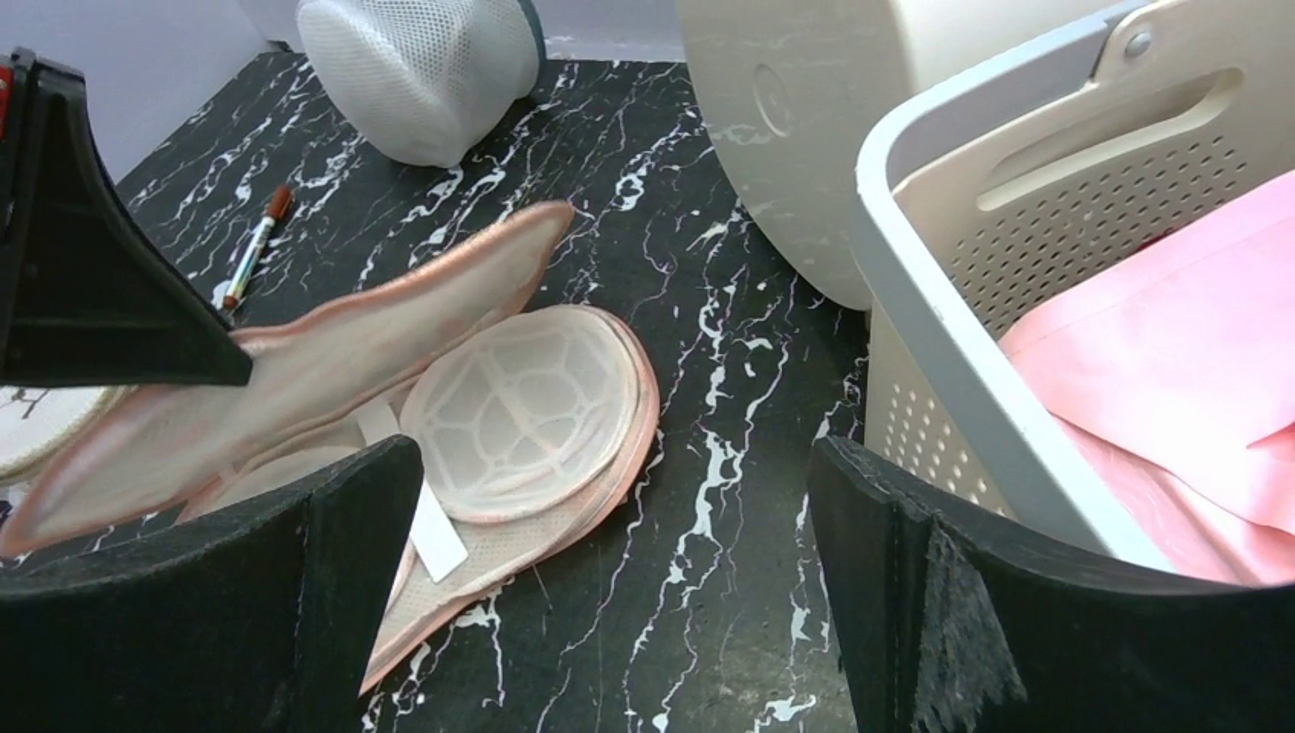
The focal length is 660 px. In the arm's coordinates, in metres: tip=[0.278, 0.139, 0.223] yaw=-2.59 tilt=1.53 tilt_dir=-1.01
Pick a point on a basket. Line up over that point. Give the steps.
Basket: pixel (1107, 130)
Going straight down, the gripper lands at: (717, 671)
Offset right in the picture ≈ 0.188 m
Offset up in the picture ≈ 0.159 m
Picture right, in the arm's axes = (cos(yaw), sin(yaw)) = (cos(-2.59), sin(-2.59)) = (-0.852, -0.524)
Picture up, in the arm's axes = (-sin(yaw), cos(yaw)) = (0.524, -0.852)
Move = offset right × picture right + offset up × picture up = 0.188 × (-0.852, -0.524) + 0.159 × (0.524, -0.852) = (-0.077, -0.234) m
New position = tip + move = (0.278, 0.139) + (-0.077, -0.234) = (0.201, -0.095) m
Length of the move = √((-0.077)² + (-0.234)²) = 0.246 m
Already lined up (within 0.02 m)? 0.246 ≥ 0.02, so no
